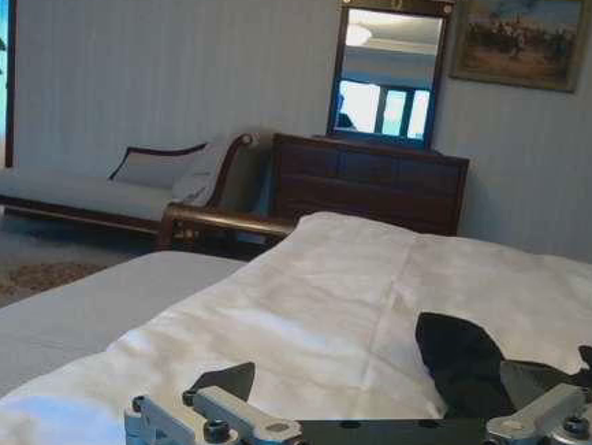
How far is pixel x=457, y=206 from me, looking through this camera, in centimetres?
307.9 centimetres
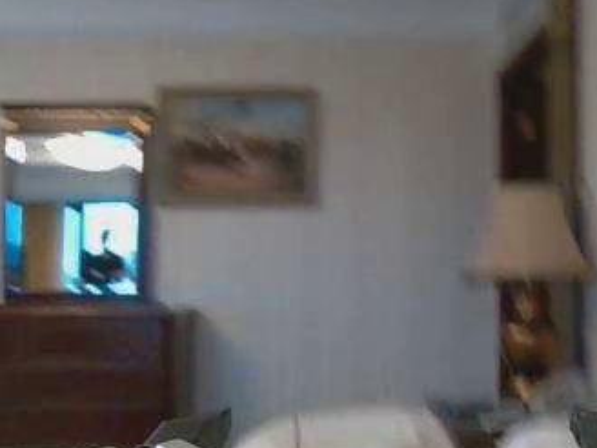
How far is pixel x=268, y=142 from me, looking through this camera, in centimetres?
370.7 centimetres
